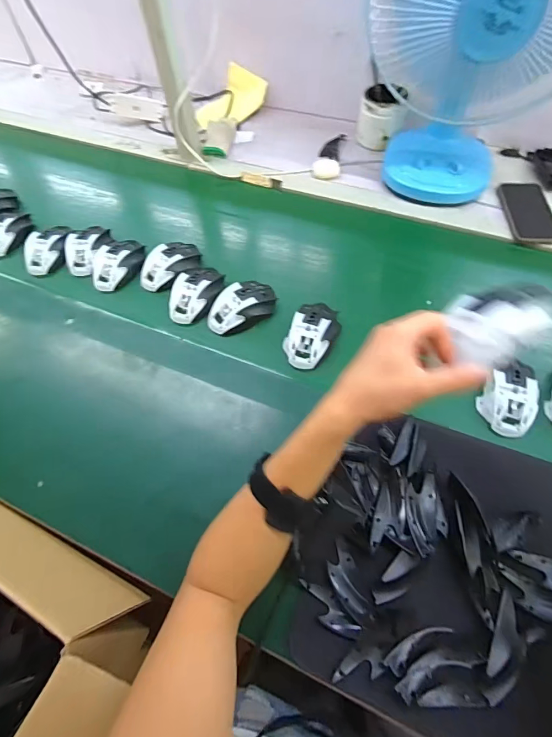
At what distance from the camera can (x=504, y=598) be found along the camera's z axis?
389 mm

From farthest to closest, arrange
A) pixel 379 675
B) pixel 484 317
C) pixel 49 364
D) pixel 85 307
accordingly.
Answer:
1. pixel 85 307
2. pixel 49 364
3. pixel 379 675
4. pixel 484 317

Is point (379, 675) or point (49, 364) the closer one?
point (379, 675)

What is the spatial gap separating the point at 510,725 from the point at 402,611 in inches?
4.88

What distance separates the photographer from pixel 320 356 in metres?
0.547

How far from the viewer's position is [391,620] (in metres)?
0.386

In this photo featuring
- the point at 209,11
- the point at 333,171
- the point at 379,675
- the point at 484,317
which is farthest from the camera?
the point at 209,11

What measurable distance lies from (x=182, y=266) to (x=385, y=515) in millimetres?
496

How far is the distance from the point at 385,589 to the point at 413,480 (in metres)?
0.118

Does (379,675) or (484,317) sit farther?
(379,675)

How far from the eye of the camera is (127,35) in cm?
104.8

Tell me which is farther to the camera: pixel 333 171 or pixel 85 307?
pixel 333 171

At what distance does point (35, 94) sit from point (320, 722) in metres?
1.501

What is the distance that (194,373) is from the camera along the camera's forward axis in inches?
23.16

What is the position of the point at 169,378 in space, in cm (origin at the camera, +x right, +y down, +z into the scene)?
(-15.7, 1.4, 56.0)

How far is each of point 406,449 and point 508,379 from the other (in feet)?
0.562

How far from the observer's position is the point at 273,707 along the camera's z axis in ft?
1.464

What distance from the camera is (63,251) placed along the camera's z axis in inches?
26.71

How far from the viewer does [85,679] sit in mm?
310

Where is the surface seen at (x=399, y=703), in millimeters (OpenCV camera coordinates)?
(116, 314, 357)

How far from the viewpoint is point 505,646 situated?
14.49 inches

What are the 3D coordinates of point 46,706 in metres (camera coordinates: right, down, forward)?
(-0.179, 0.262, 0.296)

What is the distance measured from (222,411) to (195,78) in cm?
91.7
